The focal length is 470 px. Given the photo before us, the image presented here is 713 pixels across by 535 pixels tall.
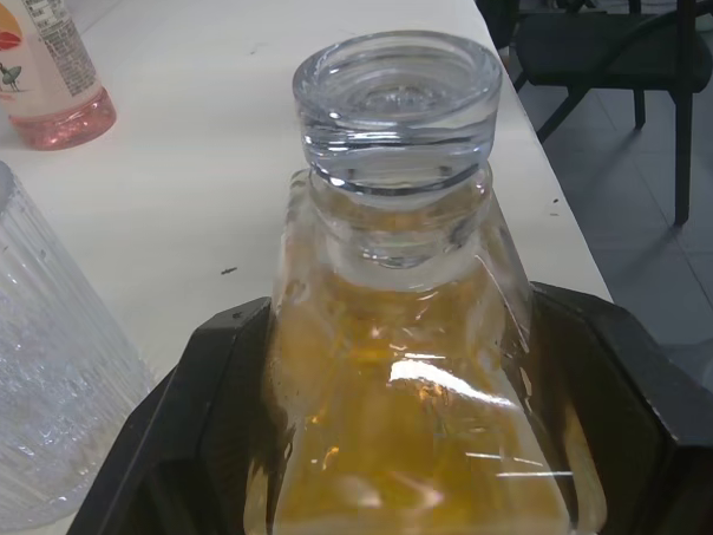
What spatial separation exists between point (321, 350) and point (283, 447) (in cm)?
1.6

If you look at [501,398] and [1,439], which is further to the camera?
[1,439]

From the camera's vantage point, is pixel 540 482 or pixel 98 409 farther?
pixel 98 409

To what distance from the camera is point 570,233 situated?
221 millimetres

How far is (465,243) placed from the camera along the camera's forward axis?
0.091m

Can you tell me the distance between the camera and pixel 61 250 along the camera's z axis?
0.394ft

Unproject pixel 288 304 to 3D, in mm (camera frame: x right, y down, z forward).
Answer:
(-13, 7, 87)

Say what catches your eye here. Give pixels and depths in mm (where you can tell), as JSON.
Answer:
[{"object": "square bottle", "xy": [406, 370], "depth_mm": 75}, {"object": "glass", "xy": [33, 370]}]

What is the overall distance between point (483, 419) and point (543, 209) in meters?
0.186

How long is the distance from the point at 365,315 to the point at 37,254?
8.4 cm

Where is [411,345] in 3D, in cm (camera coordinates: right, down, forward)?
(0.9, 1.3, 7.8)

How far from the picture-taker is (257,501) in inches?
2.79

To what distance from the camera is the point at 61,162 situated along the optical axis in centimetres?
30.6

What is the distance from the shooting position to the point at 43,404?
0.121 meters

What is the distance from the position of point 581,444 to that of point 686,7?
1.293 meters

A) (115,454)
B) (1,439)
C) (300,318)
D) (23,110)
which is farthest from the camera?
(23,110)

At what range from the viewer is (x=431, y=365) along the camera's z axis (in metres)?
0.076

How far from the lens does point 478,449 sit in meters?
0.069
